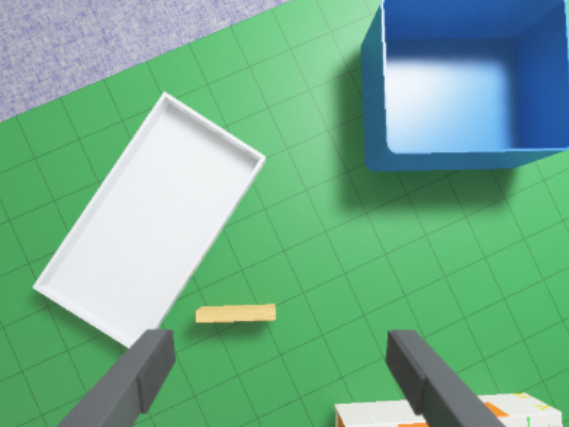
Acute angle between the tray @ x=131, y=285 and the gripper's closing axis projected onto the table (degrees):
57 degrees
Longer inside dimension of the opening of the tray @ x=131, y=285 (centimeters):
19 centimeters
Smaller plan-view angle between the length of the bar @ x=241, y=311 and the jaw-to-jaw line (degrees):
2 degrees
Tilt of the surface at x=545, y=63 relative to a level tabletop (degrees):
90 degrees
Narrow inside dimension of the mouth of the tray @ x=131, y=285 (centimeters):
10 centimeters
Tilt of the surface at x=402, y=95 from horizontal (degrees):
0 degrees
